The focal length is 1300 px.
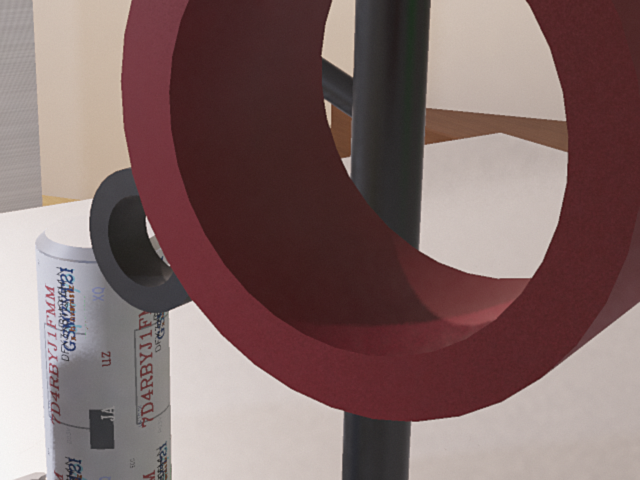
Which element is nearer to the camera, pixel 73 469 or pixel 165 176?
pixel 165 176

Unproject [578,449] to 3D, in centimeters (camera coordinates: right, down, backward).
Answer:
(12.8, 10.3, -64.1)

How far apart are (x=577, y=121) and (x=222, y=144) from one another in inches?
3.09

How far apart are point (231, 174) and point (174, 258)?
0.063 feet

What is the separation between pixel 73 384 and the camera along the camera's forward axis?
0.52 m

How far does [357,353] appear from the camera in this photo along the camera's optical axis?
220mm

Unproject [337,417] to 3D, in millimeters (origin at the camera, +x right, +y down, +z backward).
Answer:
(9, 92, -670)

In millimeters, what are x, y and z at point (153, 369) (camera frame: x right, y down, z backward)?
(-68, 53, -528)

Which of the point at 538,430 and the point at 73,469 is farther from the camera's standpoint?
the point at 538,430

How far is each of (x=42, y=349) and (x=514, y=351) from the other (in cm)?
35.7

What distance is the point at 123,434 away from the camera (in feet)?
1.73

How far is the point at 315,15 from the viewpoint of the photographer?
0.852ft

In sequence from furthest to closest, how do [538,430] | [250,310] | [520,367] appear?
[538,430] > [250,310] > [520,367]

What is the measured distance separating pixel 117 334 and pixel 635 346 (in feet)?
1.22

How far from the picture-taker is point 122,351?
0.52 metres

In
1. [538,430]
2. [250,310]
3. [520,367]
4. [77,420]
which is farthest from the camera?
[538,430]

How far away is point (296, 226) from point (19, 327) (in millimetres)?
557

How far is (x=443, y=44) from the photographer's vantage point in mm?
3118

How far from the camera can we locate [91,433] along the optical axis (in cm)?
52.4

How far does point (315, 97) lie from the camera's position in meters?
0.27

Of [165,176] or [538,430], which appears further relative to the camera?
[538,430]

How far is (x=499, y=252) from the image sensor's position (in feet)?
3.05

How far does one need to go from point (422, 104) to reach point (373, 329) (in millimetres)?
143
